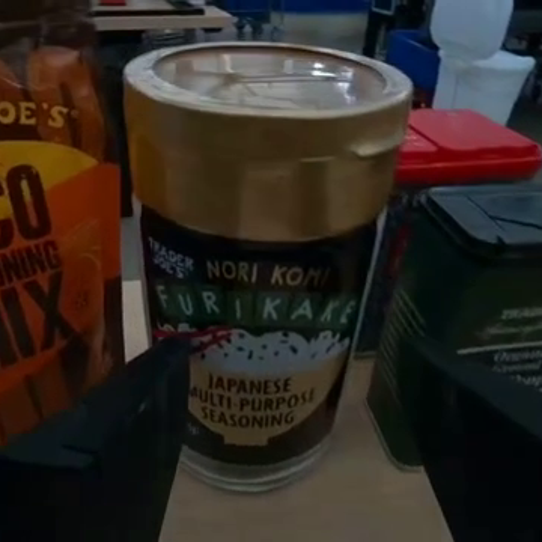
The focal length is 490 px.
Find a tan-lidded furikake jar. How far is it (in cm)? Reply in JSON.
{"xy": [265, 256], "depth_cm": 9.9}
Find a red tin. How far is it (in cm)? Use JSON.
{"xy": [467, 146], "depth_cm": 14.9}
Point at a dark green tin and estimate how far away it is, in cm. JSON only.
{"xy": [520, 301], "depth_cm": 11.4}
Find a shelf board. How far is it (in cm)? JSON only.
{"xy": [265, 517], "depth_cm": 13.5}
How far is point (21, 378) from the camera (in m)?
0.136
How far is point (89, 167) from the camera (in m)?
0.123
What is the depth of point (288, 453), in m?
0.136
